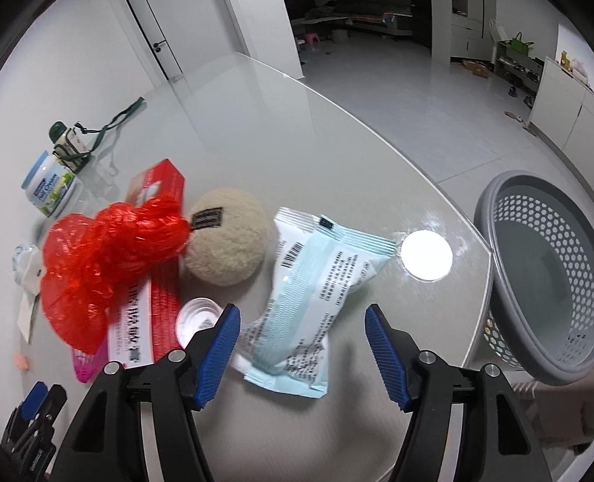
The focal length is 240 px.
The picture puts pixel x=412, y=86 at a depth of 1.70 m.
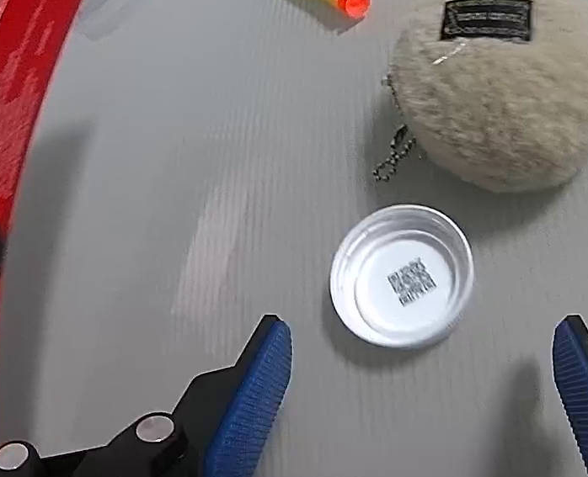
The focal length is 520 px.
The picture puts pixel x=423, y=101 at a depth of 0.13 m.
